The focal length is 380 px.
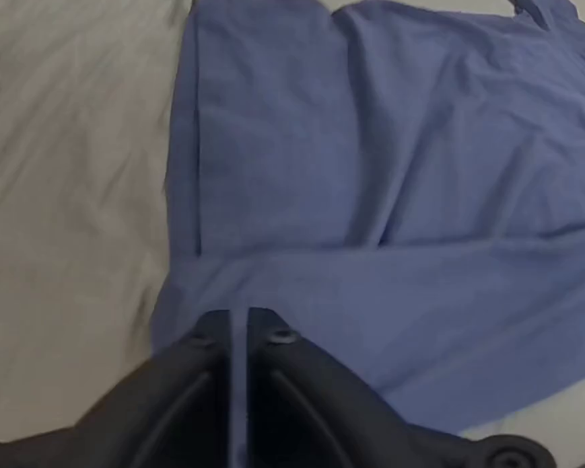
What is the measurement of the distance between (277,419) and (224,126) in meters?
0.194

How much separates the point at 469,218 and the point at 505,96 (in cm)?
14.5

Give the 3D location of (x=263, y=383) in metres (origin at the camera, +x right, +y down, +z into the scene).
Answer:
(-0.006, 0.036, 0.088)

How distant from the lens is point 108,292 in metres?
0.191

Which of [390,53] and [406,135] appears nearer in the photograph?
[406,135]

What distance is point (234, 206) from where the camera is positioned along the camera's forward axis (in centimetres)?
21.6

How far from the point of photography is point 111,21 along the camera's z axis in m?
0.273

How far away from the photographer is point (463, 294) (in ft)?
0.688

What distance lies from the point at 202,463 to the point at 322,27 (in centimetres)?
32.1

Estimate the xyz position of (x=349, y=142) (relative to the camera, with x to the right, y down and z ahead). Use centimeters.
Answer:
(3.8, -5.9, 24.6)

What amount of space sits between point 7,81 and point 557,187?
1.452 ft

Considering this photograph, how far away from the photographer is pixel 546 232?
23.6 cm

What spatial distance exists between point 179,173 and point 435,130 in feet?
0.596

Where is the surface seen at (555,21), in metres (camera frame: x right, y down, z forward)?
(0.387, -0.270, 0.406)

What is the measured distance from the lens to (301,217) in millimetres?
218

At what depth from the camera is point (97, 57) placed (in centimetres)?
25.3

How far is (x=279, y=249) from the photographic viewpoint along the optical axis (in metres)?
0.205

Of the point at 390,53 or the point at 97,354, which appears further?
the point at 390,53

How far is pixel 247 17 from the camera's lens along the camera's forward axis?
0.287 metres

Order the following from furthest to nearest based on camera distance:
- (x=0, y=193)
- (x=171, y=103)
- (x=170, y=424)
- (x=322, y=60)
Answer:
(x=322, y=60) > (x=171, y=103) > (x=0, y=193) > (x=170, y=424)

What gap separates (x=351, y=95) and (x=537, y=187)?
0.157 m

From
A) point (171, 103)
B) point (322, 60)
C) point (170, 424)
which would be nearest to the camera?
point (170, 424)

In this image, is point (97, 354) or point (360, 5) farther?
point (360, 5)
